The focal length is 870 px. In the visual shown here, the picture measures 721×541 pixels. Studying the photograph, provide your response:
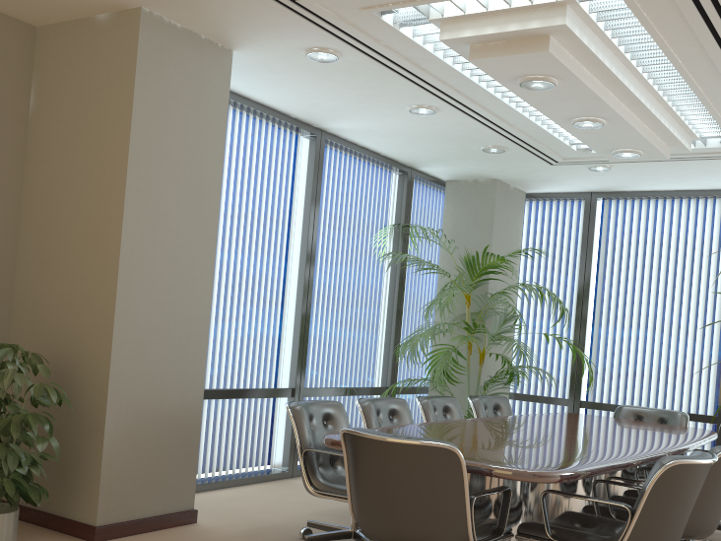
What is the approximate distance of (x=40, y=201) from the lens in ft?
17.5

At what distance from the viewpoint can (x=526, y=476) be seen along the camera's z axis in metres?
3.88

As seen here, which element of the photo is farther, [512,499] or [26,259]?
[26,259]

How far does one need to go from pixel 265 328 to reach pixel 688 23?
13.3 feet

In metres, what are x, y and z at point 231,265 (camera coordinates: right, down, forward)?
(-1.02, -0.04, 6.87)

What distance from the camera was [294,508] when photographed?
20.2 ft

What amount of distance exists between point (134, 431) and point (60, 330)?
0.75m

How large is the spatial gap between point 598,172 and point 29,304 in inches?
217

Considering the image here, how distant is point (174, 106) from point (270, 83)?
1.25 m

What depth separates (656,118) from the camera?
6078 mm

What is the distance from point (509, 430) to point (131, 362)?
245 centimetres

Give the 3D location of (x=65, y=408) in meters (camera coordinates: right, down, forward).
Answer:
(-1.73, 0.81, 5.03)

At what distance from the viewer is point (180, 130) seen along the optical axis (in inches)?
208

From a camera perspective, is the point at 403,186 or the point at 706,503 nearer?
the point at 706,503

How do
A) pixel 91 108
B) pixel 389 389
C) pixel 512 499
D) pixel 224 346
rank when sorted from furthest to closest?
1. pixel 389 389
2. pixel 224 346
3. pixel 91 108
4. pixel 512 499

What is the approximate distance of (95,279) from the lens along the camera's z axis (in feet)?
16.4

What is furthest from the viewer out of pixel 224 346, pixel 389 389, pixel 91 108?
pixel 389 389

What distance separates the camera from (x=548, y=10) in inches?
179

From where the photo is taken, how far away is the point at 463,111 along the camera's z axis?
6666 mm

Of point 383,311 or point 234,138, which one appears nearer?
point 234,138

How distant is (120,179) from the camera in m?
4.97

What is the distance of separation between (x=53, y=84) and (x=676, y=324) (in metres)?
6.51

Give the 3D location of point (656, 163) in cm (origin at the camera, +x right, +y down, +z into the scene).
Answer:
(264, -95, 788)
